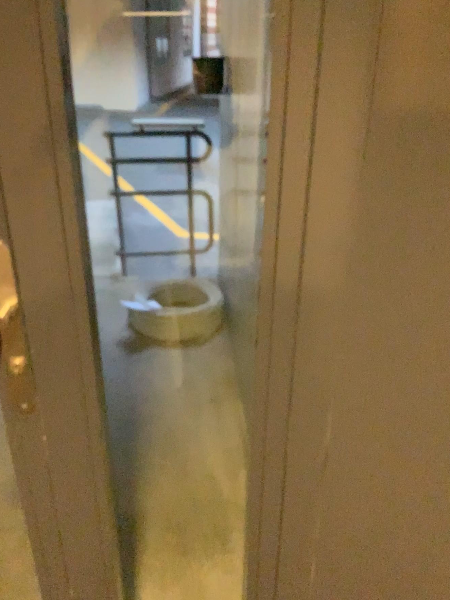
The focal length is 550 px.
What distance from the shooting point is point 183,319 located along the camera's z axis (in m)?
2.29

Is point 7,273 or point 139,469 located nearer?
point 7,273

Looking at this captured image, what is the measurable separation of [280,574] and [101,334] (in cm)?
166

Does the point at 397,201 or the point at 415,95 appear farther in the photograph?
the point at 397,201

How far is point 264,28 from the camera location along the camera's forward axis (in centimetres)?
68

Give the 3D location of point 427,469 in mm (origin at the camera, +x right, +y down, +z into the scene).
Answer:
(369, 308, 1000)

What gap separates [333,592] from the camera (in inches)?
44.5

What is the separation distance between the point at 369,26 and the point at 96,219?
160cm

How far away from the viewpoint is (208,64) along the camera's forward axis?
1.54 m

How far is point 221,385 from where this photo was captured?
2436 mm

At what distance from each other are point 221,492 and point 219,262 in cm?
110

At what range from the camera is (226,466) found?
200cm

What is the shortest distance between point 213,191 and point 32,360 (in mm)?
1521

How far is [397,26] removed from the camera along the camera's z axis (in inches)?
26.0

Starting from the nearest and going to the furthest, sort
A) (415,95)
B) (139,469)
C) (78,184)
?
1. (415,95)
2. (78,184)
3. (139,469)

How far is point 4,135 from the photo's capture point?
697mm

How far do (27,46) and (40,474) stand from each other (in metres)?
0.68

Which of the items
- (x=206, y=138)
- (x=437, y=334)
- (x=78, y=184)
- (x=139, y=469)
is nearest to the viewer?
(x=78, y=184)

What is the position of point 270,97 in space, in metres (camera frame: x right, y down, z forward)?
(0.06, -0.26, 0.71)

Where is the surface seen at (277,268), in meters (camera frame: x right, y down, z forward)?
(0.08, -0.05, 0.80)

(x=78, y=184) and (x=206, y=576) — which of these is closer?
(x=78, y=184)

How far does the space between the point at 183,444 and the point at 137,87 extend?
128 centimetres

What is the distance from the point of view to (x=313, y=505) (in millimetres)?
1023
